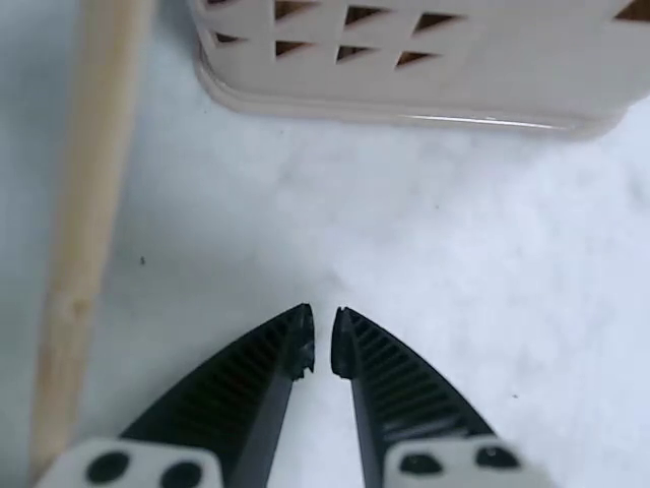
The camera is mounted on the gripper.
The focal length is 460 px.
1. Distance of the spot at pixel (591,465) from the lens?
Roughly 6.6 inches.
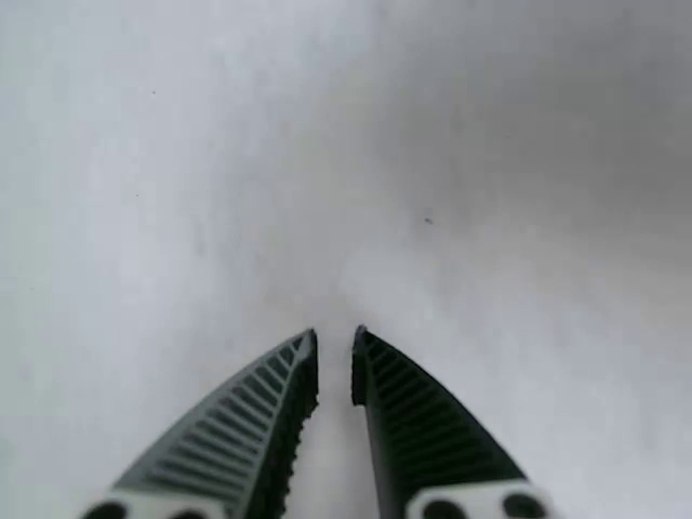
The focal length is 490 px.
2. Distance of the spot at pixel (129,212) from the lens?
Roughly 7.4 inches.
